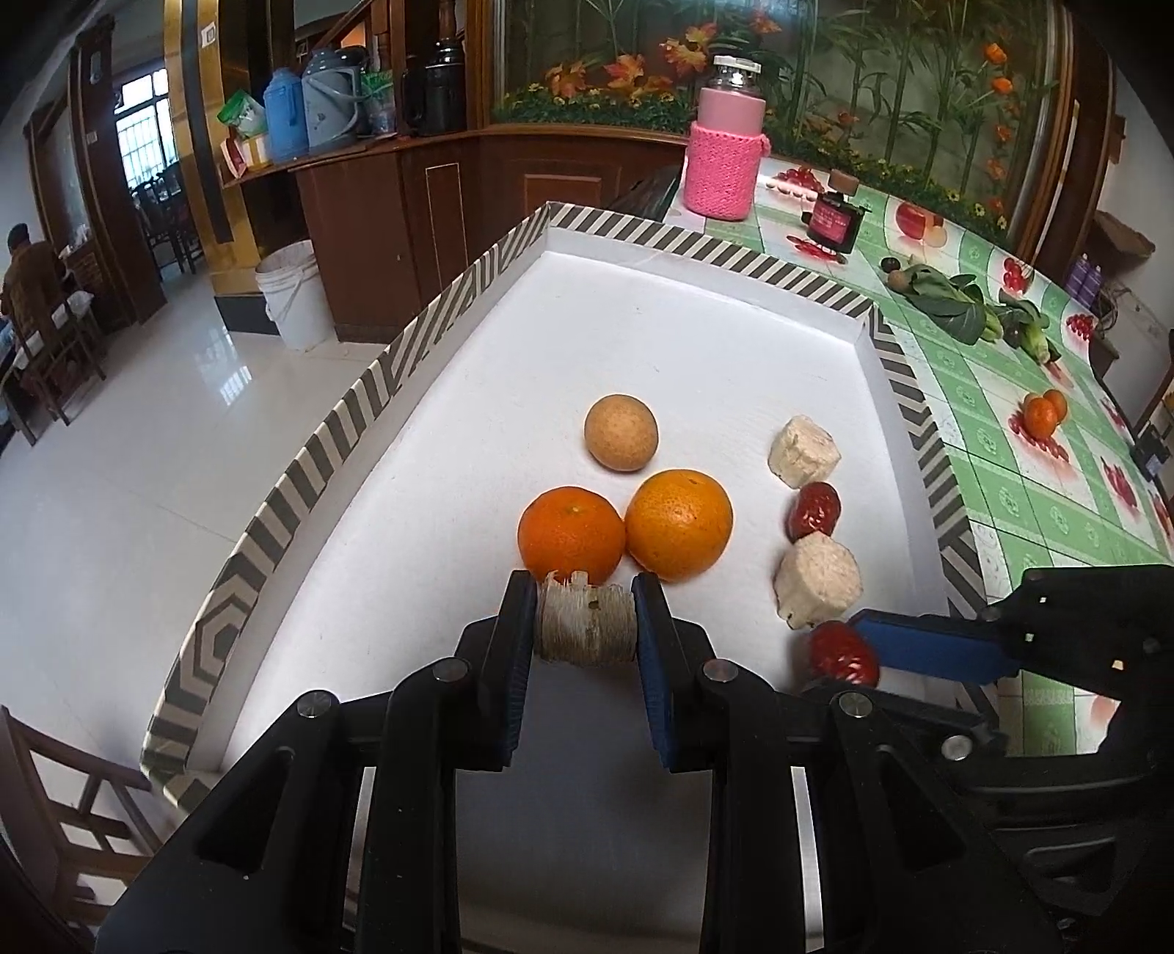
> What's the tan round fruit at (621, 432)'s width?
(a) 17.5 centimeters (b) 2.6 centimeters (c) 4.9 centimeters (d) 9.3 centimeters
(b) 2.6 centimeters
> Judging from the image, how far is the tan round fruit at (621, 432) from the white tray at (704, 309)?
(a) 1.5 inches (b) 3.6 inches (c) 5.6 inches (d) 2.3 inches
(c) 5.6 inches
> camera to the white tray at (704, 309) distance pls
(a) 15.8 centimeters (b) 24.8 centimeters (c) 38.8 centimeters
(b) 24.8 centimeters
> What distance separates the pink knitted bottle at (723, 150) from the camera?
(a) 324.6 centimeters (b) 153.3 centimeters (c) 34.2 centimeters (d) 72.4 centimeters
(c) 34.2 centimeters
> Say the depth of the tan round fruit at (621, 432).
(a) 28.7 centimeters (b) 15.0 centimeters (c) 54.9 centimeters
(b) 15.0 centimeters
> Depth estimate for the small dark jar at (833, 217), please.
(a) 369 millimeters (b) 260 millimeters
(a) 369 millimeters
